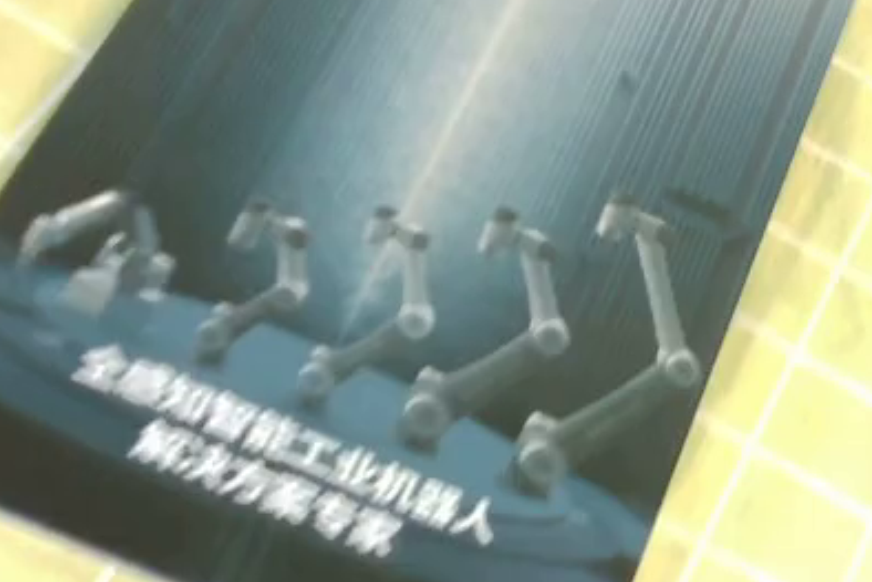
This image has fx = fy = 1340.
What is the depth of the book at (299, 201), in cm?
41.0
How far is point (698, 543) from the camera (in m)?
0.43
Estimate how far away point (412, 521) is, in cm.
38.8
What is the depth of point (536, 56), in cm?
45.8
